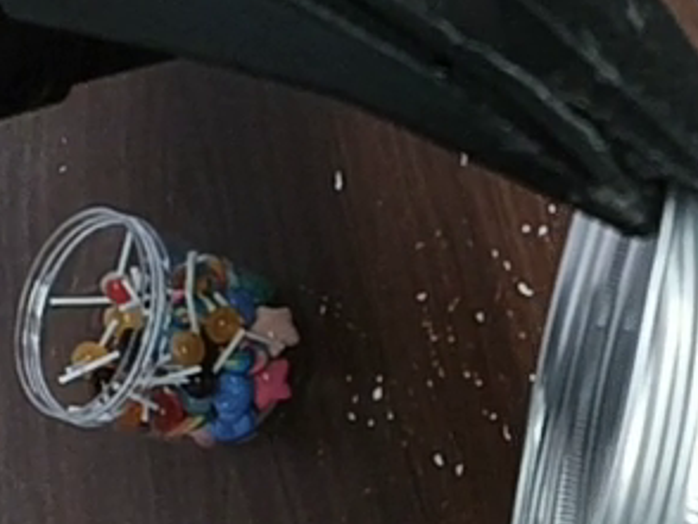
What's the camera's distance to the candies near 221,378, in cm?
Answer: 32.7
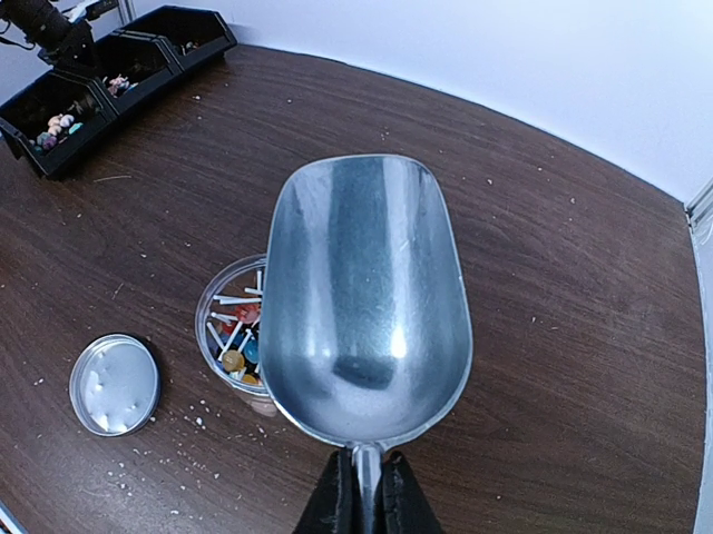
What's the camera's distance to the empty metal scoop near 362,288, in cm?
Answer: 12.4
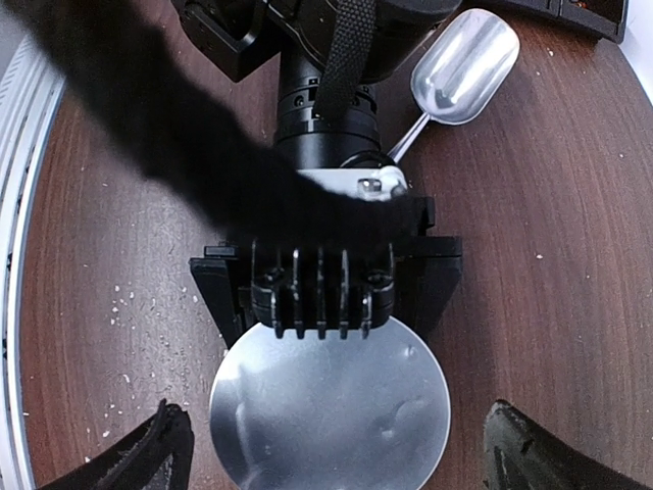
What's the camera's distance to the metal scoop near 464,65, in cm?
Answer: 22.8
